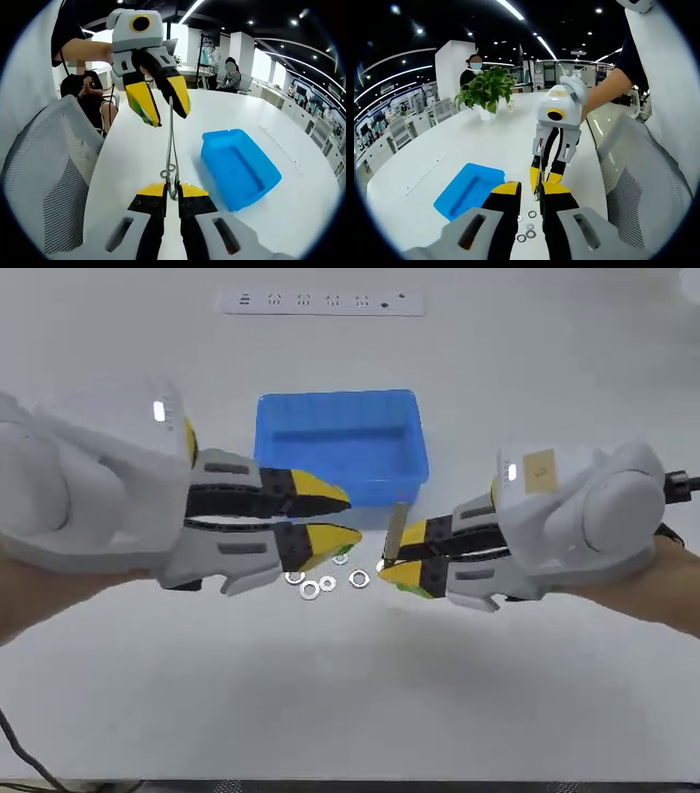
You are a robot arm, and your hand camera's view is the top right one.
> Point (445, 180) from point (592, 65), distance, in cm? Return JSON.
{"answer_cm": 643.5}
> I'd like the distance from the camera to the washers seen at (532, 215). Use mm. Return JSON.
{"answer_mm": 191}
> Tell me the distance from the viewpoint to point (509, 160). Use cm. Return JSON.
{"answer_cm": 36.4}
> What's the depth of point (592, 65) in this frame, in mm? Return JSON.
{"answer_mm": 4475}
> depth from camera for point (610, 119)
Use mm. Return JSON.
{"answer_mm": 2806}
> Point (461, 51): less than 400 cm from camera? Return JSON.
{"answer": true}
